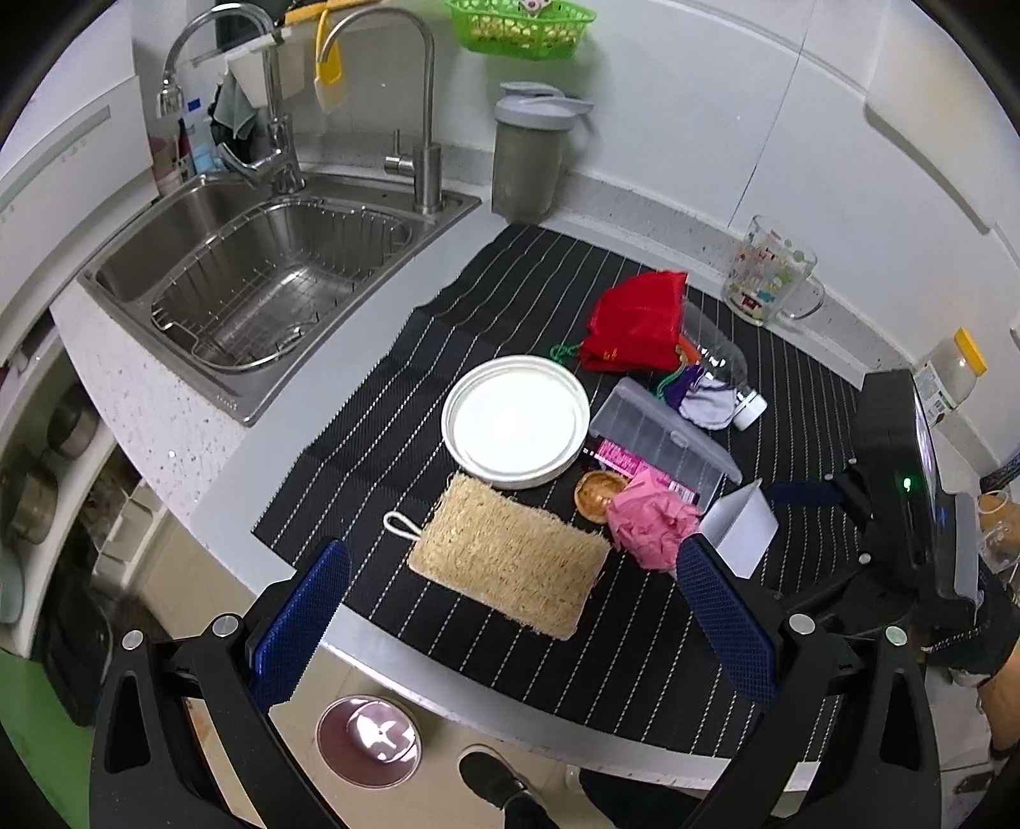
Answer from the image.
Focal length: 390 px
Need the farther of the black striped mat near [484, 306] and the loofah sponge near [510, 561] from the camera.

black striped mat

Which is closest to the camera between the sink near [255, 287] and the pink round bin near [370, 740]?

sink

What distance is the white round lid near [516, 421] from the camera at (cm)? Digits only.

25.8

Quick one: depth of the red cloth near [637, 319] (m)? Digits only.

0.287

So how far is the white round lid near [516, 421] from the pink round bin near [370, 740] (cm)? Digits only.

86.8

